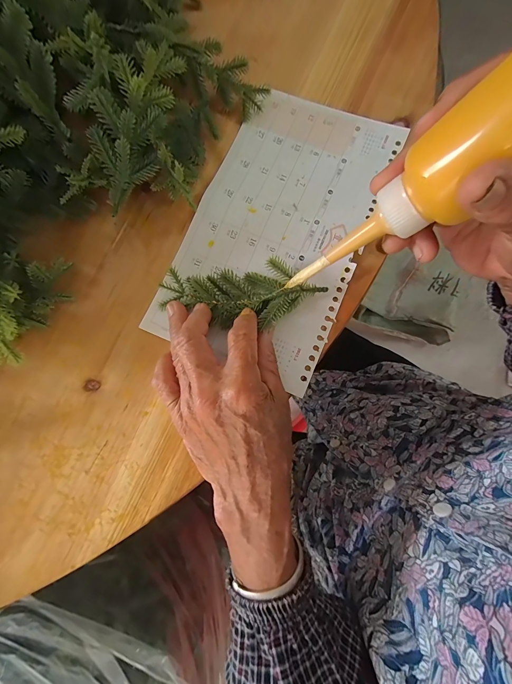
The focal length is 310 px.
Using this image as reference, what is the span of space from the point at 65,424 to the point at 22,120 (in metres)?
0.233

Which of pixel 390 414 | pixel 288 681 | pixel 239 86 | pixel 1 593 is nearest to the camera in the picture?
pixel 288 681

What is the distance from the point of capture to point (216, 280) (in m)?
0.245

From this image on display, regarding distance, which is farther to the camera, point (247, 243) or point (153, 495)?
point (247, 243)

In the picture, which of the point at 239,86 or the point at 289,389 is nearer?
the point at 289,389

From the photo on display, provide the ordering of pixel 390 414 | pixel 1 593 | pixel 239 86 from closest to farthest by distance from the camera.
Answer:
pixel 1 593 < pixel 239 86 < pixel 390 414

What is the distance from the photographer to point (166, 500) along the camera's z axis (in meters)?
0.222

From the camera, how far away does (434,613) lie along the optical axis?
0.605 feet

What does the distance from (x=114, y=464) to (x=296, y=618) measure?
15.9 cm

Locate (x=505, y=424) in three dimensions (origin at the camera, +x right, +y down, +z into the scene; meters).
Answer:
(0.211, 0.069, 0.258)

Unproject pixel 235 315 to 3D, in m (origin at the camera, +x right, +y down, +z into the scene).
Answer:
(-0.016, -0.020, 0.238)

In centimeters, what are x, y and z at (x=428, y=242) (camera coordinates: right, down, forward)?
(9.9, -5.7, 17.6)

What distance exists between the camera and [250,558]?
0.638 ft

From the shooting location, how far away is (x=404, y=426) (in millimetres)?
324

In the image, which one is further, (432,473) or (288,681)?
(432,473)

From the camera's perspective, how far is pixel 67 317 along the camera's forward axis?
0.811 ft

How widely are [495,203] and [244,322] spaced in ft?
0.468

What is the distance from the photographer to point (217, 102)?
0.276 m

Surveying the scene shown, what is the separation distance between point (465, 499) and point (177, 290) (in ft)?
0.860

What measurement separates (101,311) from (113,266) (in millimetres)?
41

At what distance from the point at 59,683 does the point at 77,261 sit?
325 mm

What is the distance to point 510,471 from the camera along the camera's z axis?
0.211m

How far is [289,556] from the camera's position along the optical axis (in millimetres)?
194
